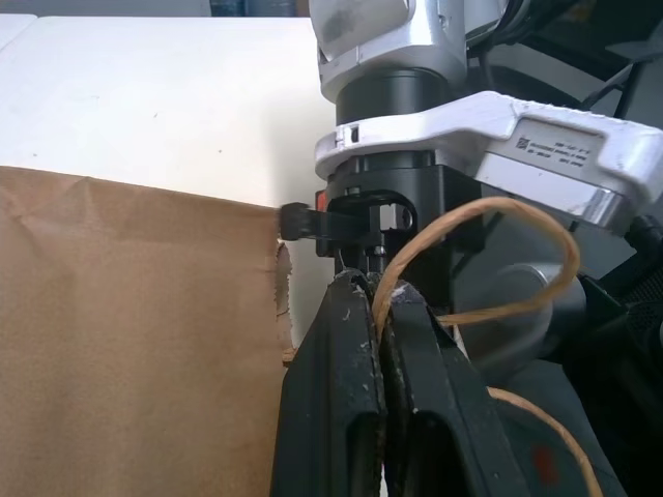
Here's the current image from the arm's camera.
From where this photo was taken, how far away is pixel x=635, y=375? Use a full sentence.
Pixel x=635, y=375 sits 29.3 cm from the camera.
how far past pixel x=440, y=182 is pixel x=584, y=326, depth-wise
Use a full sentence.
The distance from the camera to pixel x=584, y=326 minus the distance to pixel x=440, y=182 comes out to 21.1 cm.
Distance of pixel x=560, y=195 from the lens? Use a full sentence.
Pixel x=560, y=195 lies at roughly 10.8 cm from the camera.
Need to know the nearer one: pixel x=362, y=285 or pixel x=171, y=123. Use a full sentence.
Looking at pixel x=362, y=285 and pixel x=171, y=123, the camera sits closer to pixel x=362, y=285.
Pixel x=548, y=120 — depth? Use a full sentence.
The estimated depth of pixel x=548, y=120 from the camera is 10.9 cm.
